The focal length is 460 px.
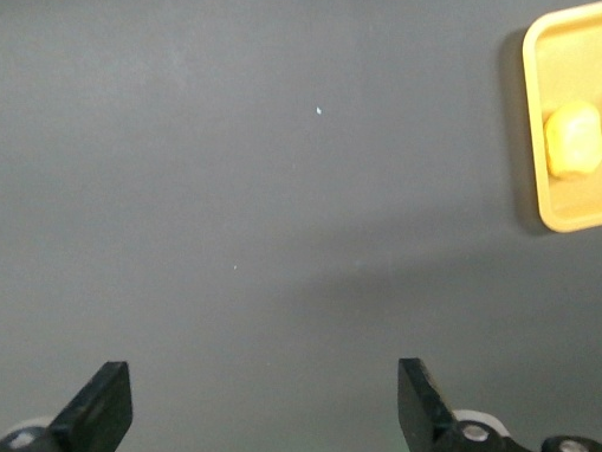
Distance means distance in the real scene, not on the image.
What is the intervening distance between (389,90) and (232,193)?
9.09 inches

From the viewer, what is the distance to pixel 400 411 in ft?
0.487

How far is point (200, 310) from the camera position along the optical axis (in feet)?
1.978

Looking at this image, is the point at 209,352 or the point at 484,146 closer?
the point at 484,146

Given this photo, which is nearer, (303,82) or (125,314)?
(303,82)

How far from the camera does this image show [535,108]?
1.807 ft

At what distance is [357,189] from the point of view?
22.84 inches

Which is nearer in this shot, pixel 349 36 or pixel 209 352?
pixel 349 36

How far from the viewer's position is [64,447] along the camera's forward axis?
0.365 feet

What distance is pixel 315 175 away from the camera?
1.882ft

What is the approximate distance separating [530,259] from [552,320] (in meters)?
0.095

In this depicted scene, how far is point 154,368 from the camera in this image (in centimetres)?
61.7

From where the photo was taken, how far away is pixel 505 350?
2.094 ft

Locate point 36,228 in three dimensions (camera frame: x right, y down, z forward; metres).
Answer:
(-0.334, 0.004, 0.569)

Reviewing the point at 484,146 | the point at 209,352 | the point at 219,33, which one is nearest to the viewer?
the point at 219,33

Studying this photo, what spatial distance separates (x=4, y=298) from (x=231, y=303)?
294 millimetres

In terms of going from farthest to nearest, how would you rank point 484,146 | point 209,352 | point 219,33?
point 209,352 → point 484,146 → point 219,33

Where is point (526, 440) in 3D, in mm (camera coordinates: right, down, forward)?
(327, 311, 670)

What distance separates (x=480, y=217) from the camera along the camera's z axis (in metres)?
0.597

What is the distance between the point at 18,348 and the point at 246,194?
0.368 m

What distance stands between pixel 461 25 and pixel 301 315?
0.413m

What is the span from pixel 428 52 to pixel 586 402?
1.771ft

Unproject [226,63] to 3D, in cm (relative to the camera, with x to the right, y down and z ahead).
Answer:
(-8.9, -19.4, 54.0)
